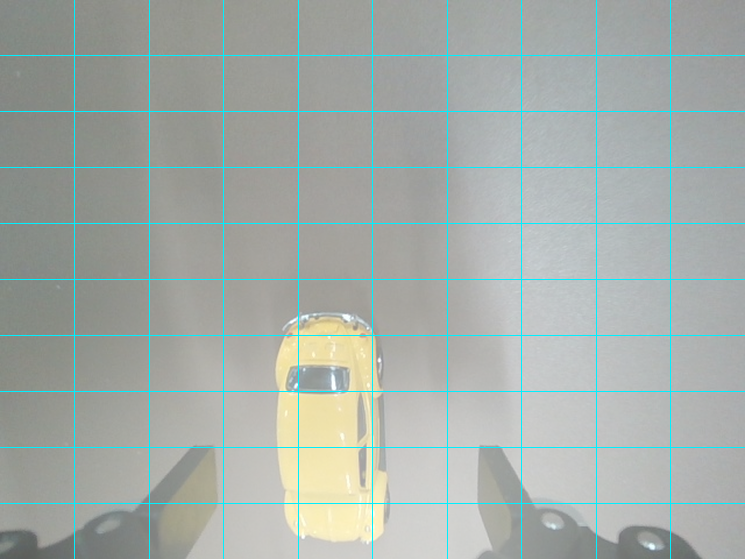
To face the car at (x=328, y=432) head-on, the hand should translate 9 millimeters left and 1 millimeter up.
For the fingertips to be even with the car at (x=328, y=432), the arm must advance 18 millimeters.
